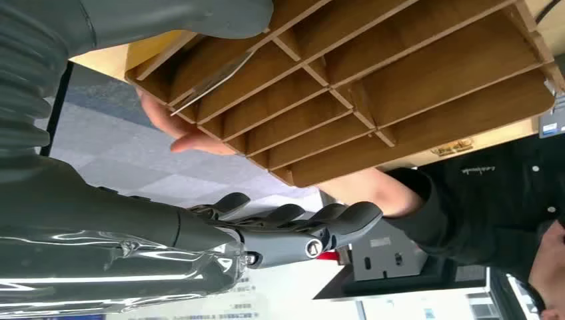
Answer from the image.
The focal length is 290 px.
Query: From the camera, how far is the surface at (322, 166), in m?
Result: 0.278 meters
